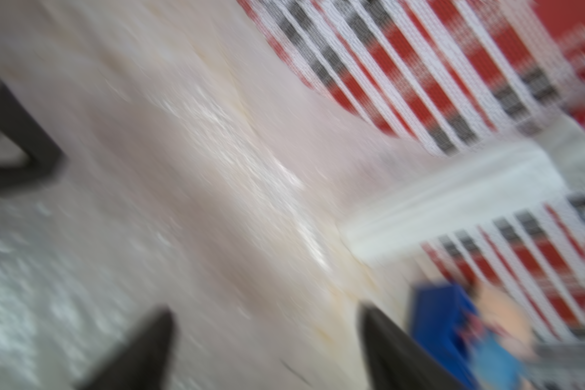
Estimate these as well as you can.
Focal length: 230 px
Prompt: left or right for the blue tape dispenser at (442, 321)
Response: right

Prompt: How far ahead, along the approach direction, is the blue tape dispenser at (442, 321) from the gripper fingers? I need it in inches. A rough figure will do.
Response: 6

